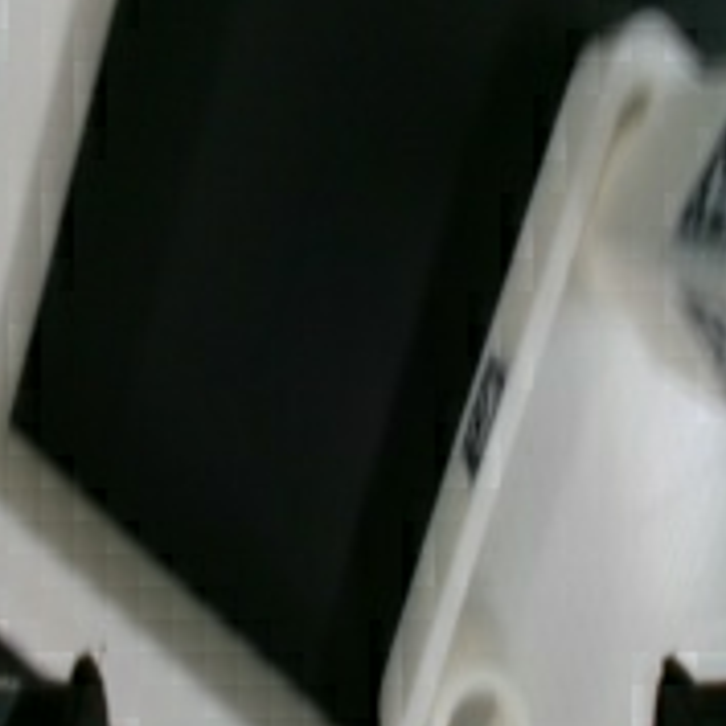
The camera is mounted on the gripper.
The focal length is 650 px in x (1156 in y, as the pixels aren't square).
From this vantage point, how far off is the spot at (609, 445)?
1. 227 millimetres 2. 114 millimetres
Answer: 1. 227 millimetres
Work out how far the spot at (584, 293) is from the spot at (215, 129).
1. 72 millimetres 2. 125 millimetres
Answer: 2. 125 millimetres
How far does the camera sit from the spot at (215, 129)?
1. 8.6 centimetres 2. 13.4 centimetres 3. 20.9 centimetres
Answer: 3. 20.9 centimetres
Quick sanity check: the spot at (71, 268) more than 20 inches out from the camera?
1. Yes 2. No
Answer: 2. No
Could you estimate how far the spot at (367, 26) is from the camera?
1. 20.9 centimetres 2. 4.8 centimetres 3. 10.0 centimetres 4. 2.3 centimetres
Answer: 1. 20.9 centimetres
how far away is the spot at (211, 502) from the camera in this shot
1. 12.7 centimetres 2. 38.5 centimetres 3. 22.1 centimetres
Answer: 3. 22.1 centimetres
